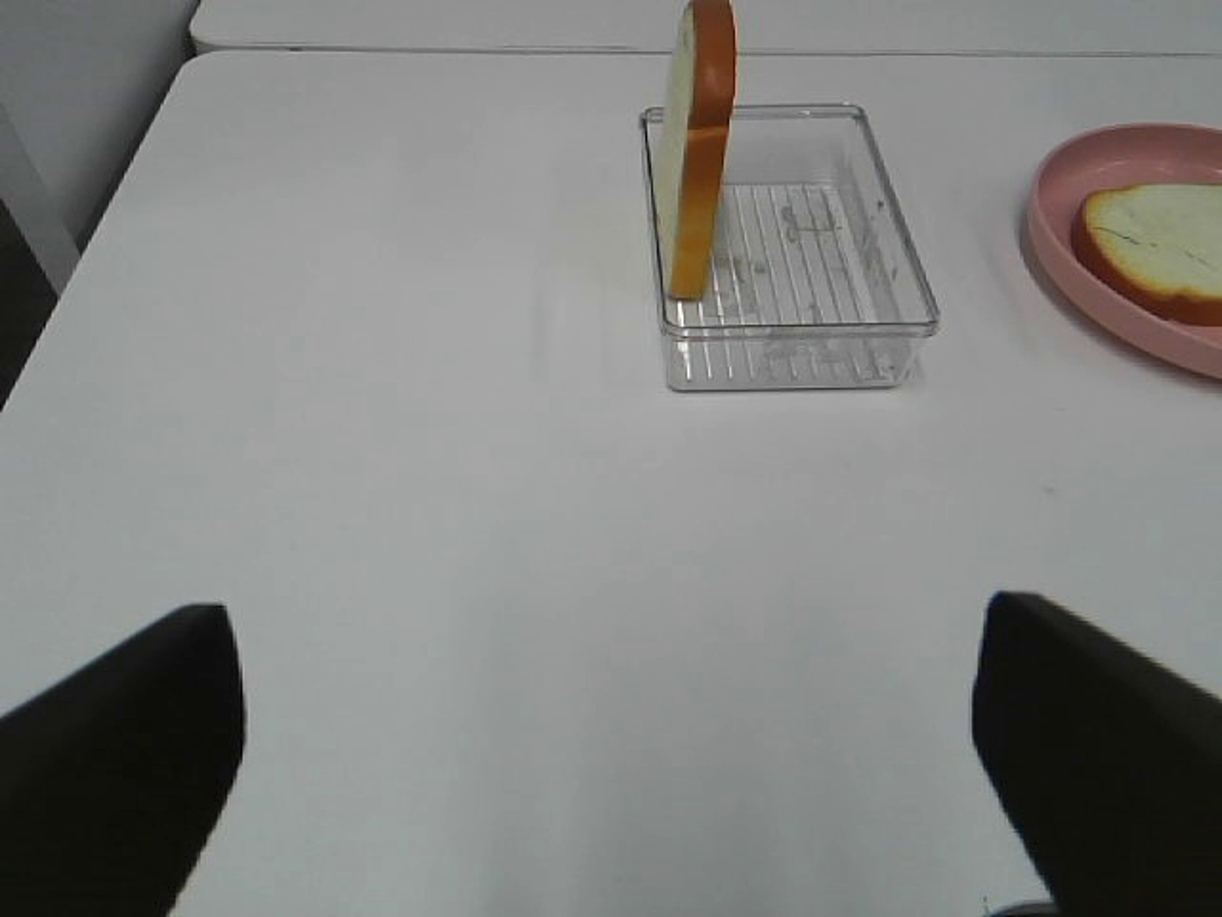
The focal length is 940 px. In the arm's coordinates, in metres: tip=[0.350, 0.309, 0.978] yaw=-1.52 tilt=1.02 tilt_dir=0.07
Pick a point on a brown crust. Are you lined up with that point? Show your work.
Brown crust: pixel (715, 62)
Going straight down, the gripper lands: below the picture
Offset right in the picture ≈ 0.049 m
Offset up in the picture ≈ 0.351 m
Picture right, in the arm's axes = (cos(yaw), sin(yaw)) = (cos(-1.52), sin(-1.52)) = (0.051, -0.999)
Picture up, in the arm's axes = (-sin(yaw), cos(yaw)) = (0.999, 0.051)
Move = offset right · picture right + offset up · picture up = 0.049 · (0.051, -0.999) + 0.351 · (0.999, 0.051) = (0.353, -0.031) m
New position = tip + move = (0.350, 0.309) + (0.353, -0.031) = (0.703, 0.278) m
Distance to move = √(0.353² + (-0.031)²) = 0.354 m
Lined up (within 0.02 m)? 0.354 ≥ 0.02, so no
